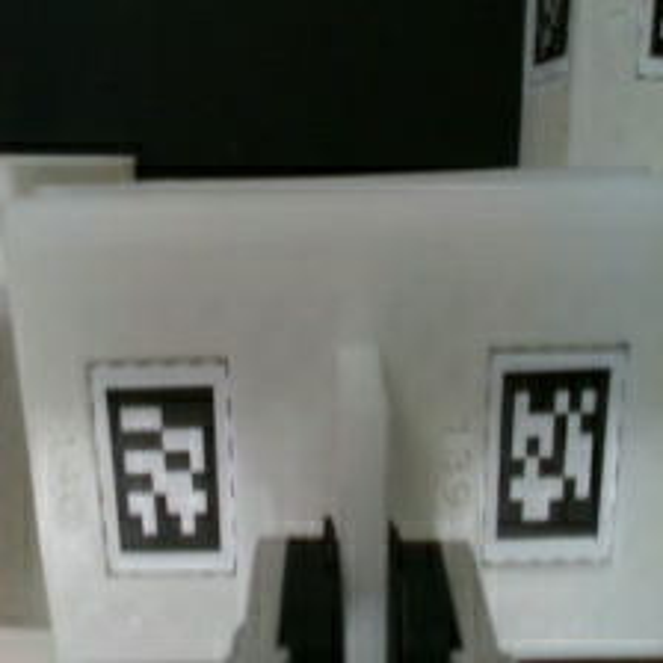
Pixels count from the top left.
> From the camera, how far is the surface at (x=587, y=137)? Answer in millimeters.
111
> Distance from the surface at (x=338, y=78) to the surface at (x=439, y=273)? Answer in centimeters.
7.3
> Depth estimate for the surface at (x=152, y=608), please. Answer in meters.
0.087
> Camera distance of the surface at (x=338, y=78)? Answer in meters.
0.138
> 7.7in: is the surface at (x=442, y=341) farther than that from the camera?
nope
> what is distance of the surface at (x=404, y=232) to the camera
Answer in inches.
3.0
